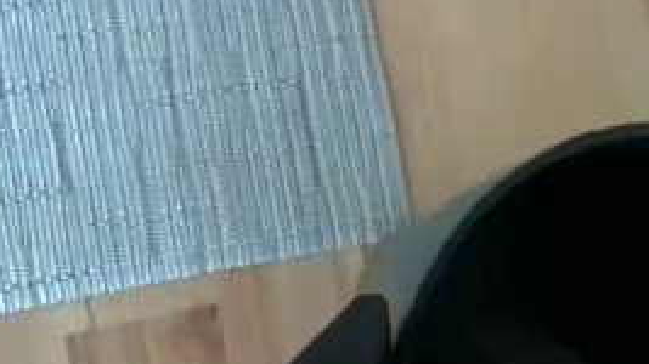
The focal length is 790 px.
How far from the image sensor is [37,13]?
232 mm

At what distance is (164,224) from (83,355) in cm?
4.3

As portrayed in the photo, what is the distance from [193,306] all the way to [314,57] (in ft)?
0.27

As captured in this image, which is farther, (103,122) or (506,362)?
(103,122)

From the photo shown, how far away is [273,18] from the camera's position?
9.32 inches

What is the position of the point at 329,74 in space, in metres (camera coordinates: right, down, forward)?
(0.002, -0.032, 0.236)

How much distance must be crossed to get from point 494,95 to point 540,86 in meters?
0.01

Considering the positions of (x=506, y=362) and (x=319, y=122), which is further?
(x=319, y=122)

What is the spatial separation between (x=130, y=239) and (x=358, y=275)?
0.218 ft

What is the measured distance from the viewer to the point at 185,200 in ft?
0.75

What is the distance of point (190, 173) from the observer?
0.23 metres

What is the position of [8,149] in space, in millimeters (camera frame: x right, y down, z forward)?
(-89, -9, 228)

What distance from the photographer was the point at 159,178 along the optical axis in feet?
0.75

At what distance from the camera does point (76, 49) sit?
0.23 metres

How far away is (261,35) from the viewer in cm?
23.6

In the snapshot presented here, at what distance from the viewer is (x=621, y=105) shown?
0.793 ft

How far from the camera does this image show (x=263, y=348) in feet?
0.75

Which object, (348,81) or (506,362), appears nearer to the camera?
(506,362)

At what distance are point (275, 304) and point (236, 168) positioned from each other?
41mm

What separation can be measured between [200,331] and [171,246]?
2.6cm

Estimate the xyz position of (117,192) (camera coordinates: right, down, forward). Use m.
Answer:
(-0.059, 0.003, 0.229)
